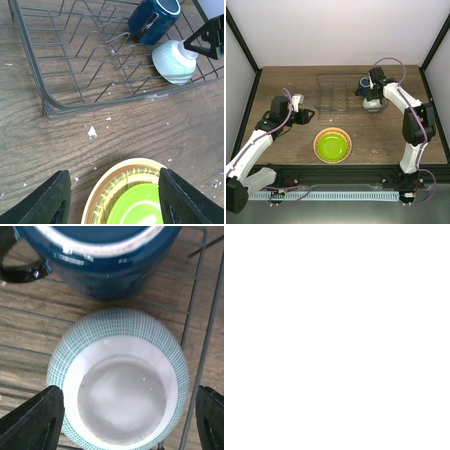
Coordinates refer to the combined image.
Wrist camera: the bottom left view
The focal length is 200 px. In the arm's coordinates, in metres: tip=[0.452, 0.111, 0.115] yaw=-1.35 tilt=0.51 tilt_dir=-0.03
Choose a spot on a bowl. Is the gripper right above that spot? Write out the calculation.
Bowl: at (120, 379)
Where the gripper would land: (126, 390)
Gap right in the image ≈ -0.003 m
Gap up in the image ≈ 0.005 m
Image right, in the arm's axes = (cos(yaw), sin(yaw)) = (cos(-1.35), sin(-1.35)) = (0.219, -0.976)
Image up, in the arm's axes = (-sin(yaw), cos(yaw)) = (0.976, 0.219)
Move = gap right × image right + gap up × image up = -0.003 × (0.219, -0.976) + 0.005 × (0.976, 0.219) = (0.004, 0.004) m
New position = tip + move = (0.452, 0.111) + (0.004, 0.004) = (0.456, 0.115) m
Length of the move = √(0.004² + 0.004²) = 0.006 m
Lined up (within 0.02 m)? 0.006 < 0.02, so yes
